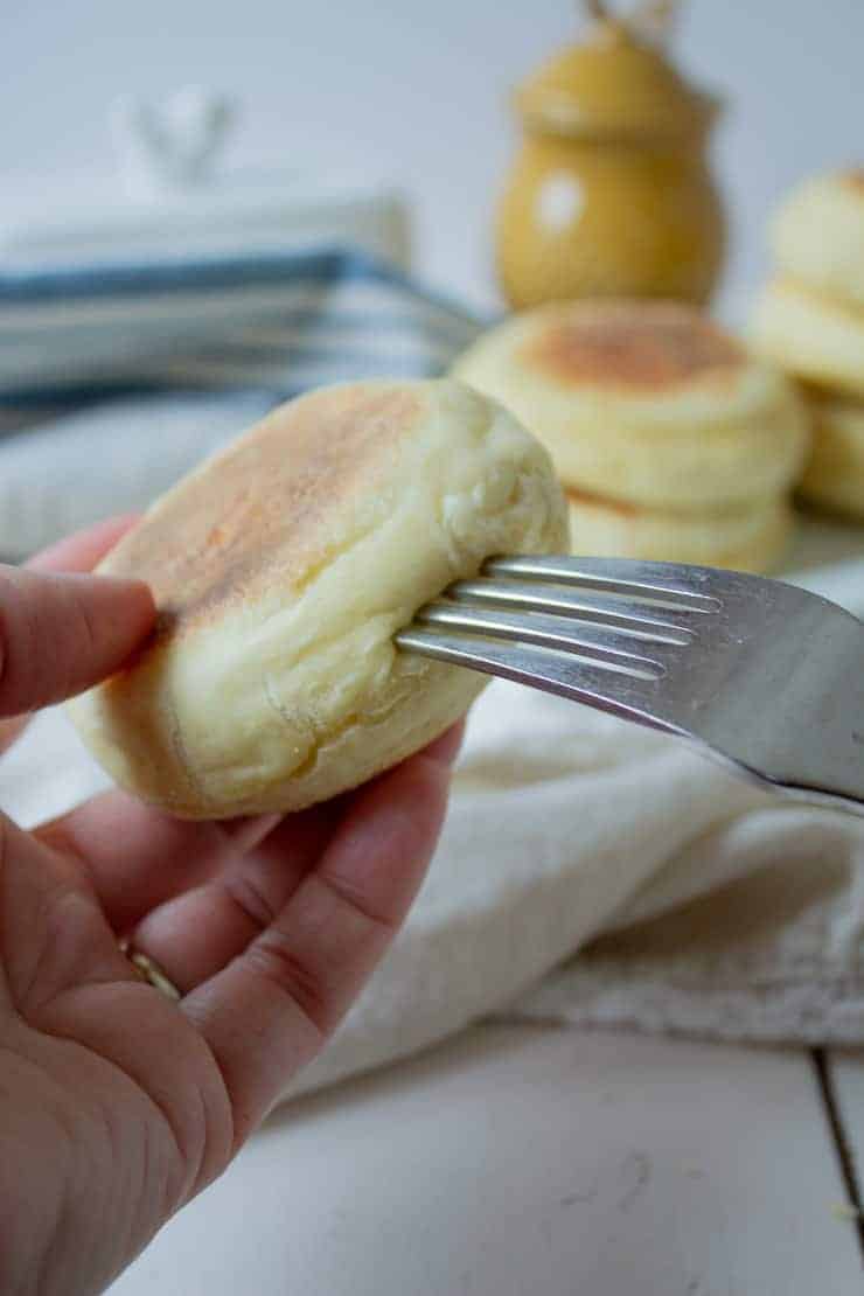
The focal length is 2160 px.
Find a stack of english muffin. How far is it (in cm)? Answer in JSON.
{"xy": [653, 427], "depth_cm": 52.6}
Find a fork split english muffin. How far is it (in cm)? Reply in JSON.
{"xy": [311, 593], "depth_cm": 34.3}
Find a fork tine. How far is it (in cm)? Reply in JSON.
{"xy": [545, 670], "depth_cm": 31.9}
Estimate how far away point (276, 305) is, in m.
0.679
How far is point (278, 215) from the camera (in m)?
0.722
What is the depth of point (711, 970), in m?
0.413
